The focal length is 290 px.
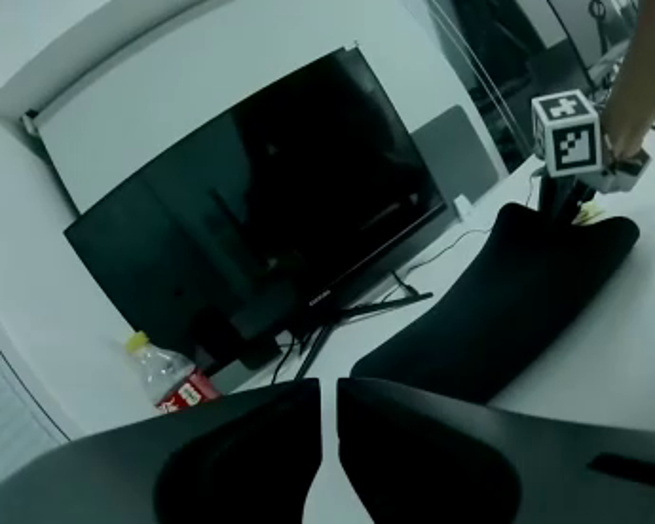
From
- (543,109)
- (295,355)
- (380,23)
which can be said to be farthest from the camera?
(380,23)

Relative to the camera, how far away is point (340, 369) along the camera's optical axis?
1.608 ft

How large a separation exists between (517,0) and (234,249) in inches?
71.67

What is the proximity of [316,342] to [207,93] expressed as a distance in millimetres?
722

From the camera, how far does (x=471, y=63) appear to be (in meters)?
1.05

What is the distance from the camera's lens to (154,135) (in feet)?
2.23

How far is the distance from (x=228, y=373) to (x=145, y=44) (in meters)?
0.96

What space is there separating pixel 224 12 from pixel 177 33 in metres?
0.16

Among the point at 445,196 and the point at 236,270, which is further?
the point at 445,196

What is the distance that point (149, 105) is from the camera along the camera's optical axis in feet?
2.17

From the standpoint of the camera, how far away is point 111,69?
62.0cm

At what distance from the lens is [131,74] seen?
0.64 metres

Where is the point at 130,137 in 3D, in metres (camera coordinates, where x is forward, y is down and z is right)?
(0.664, -0.340, -0.556)

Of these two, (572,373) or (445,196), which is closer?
(572,373)

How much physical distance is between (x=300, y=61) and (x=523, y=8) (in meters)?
1.33

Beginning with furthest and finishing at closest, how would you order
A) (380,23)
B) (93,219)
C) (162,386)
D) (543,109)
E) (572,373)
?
(380,23), (93,219), (162,386), (543,109), (572,373)

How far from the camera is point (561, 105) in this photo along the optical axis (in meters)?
0.26

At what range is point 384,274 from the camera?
684 mm

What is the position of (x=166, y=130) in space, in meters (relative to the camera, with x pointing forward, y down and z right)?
(0.684, -0.361, -0.451)

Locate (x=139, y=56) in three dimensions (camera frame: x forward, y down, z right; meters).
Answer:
(0.633, -0.600, -0.562)

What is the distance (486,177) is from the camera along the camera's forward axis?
687 mm

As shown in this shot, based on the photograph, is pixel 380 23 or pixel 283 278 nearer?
pixel 283 278

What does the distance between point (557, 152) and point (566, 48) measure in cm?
92.2
